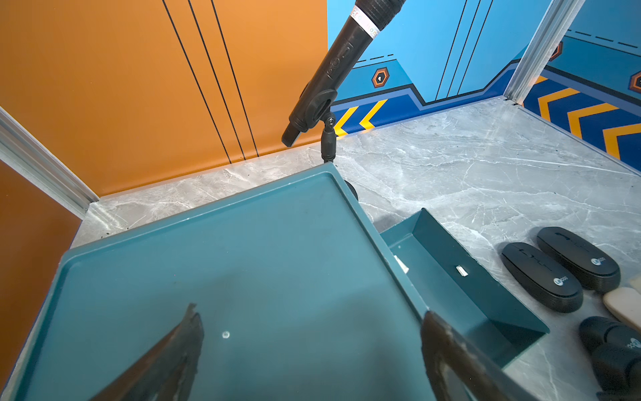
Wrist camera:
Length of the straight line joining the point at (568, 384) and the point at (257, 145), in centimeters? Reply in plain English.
Measured in 3D, the distance from the point at (568, 384) to the point at (257, 145) is 63.4 centimeters.
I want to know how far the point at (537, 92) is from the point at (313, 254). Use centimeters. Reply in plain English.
Straight-line distance, the point at (537, 92) to the point at (313, 254): 87.5 centimeters.
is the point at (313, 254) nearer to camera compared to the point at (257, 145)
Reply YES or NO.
YES.
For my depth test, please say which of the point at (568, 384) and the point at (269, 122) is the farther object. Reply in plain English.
Of the point at (568, 384) and the point at (269, 122), the more distant from the viewpoint is the point at (269, 122).
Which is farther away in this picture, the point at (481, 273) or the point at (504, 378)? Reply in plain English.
Out of the point at (481, 273) and the point at (504, 378), the one further from the camera is the point at (481, 273).
